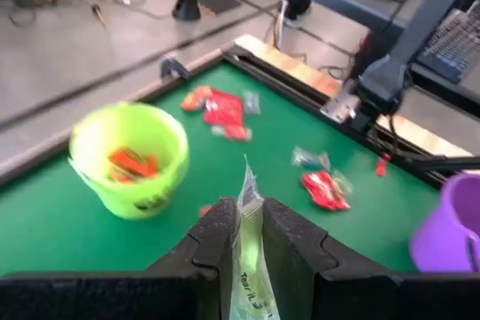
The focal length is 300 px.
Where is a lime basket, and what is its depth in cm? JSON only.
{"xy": [136, 126], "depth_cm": 46.3}
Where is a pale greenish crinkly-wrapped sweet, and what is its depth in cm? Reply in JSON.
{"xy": [252, 295], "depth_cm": 11.3}
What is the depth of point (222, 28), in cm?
266.0
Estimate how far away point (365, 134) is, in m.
0.640
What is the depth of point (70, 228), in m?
0.426
